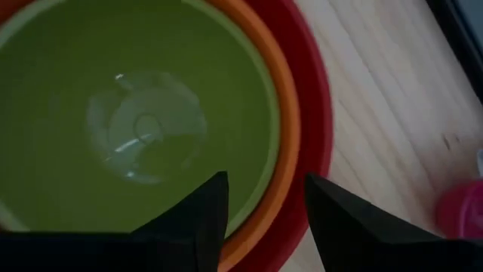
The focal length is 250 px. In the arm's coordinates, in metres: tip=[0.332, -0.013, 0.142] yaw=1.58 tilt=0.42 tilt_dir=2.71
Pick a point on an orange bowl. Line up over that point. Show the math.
Orange bowl: pixel (288, 143)
Where the gripper would land: (236, 162)
Offset right in the image ≈ 0.033 m
Offset up in the image ≈ 0.016 m
Image right, in the arm's axes = (cos(yaw), sin(yaw)) = (cos(1.58), sin(1.58)) = (-0.009, 1.000)
Image up, in the arm's axes = (-sin(yaw), cos(yaw)) = (-1.000, -0.009)
Move = offset right × image right + offset up × image up = 0.033 × (-0.009, 1.000) + 0.016 × (-1.000, -0.009) = (-0.016, 0.033) m
Goal = tip + move = (0.332, -0.013) + (-0.016, 0.033) = (0.316, 0.020) m
Length of the move = √((-0.016)² + 0.033²) = 0.037 m
Already lined up (within 0.02 m)? 0.037 ≥ 0.02, so no
